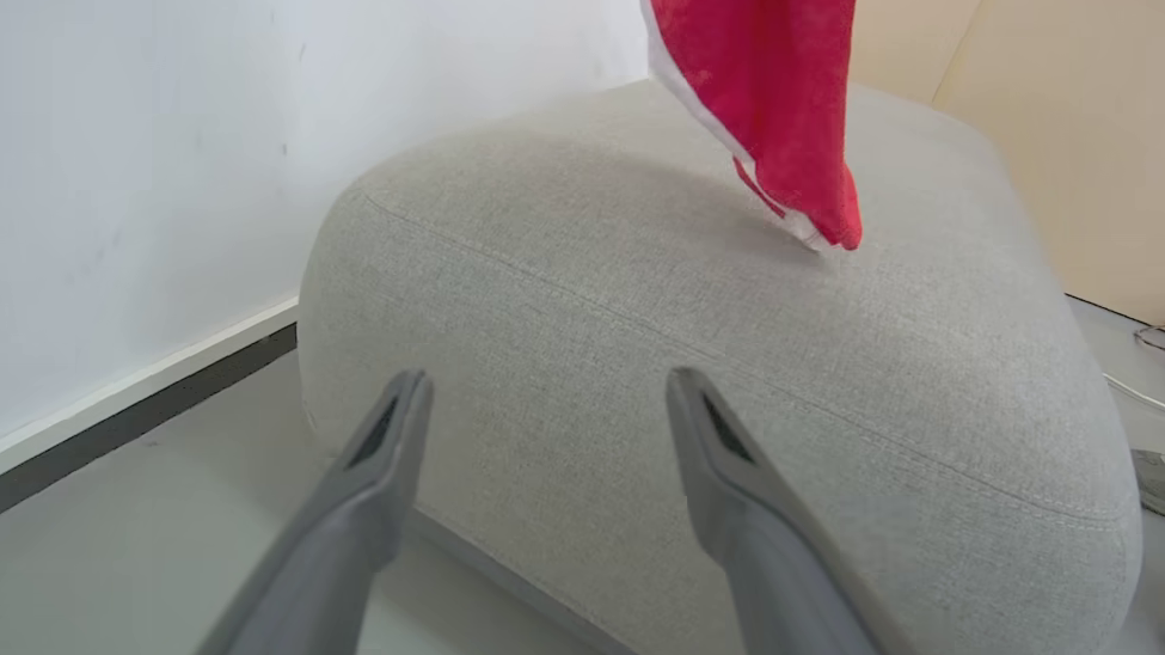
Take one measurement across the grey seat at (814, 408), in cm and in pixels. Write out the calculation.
True size ≈ 54.0 cm
Endpoints: (301, 382), (1121, 425)
Apparent size = sqrt((1121 - 301)^2 + (425 - 382)^2) = 821 px
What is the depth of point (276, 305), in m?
0.690
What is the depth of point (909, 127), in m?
0.688
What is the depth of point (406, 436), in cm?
9.2
